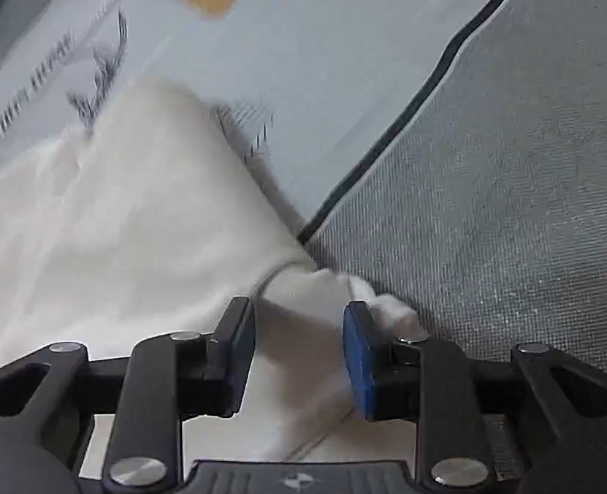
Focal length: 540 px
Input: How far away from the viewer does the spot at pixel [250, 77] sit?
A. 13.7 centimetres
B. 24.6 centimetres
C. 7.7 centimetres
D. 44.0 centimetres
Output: B. 24.6 centimetres
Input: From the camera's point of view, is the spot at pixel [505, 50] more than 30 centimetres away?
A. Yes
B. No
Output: B. No
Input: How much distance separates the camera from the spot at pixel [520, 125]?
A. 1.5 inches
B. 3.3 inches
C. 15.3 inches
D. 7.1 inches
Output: D. 7.1 inches
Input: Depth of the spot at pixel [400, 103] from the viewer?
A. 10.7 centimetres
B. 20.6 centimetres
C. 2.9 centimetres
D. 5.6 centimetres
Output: B. 20.6 centimetres
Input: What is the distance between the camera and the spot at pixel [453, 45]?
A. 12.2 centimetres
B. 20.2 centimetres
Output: B. 20.2 centimetres
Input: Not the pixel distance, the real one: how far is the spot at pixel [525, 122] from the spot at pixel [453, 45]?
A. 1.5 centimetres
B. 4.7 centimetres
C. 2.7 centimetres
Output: B. 4.7 centimetres
